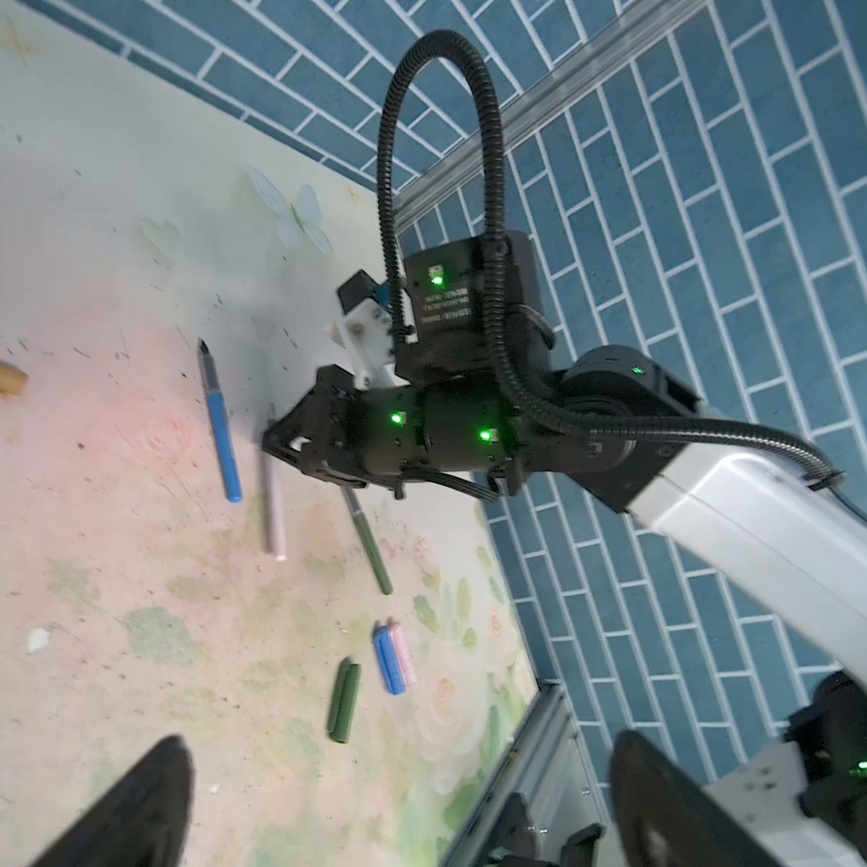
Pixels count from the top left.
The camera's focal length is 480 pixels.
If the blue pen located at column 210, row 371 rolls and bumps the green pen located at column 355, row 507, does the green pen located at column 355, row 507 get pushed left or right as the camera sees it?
Right.
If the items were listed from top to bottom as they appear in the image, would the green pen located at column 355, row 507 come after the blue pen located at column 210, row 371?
Yes.
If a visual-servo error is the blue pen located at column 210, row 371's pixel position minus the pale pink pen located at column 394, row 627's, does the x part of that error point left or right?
Left.
